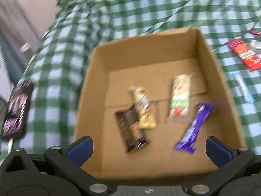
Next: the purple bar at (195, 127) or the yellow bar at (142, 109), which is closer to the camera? Looks like the purple bar.
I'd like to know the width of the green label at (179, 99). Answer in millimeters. The green label at (179, 99): about 42 millimeters.
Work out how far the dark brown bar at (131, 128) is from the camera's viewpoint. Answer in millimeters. Close to 362 millimeters.
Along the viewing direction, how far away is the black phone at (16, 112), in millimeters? Its depth is about 285 millimeters.
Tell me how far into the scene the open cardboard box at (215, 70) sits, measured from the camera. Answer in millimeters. Roughly 321 millimeters from the viewpoint.
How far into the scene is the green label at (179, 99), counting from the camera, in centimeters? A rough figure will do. 37 centimeters.
